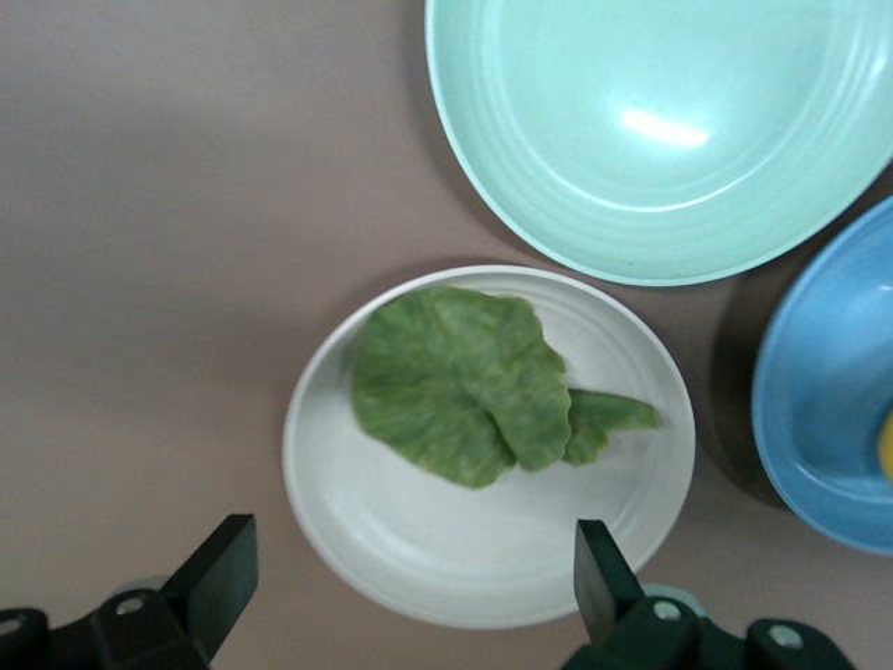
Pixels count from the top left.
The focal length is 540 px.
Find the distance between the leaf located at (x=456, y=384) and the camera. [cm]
25.8 centimeters.
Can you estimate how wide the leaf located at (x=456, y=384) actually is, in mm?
101 millimeters.
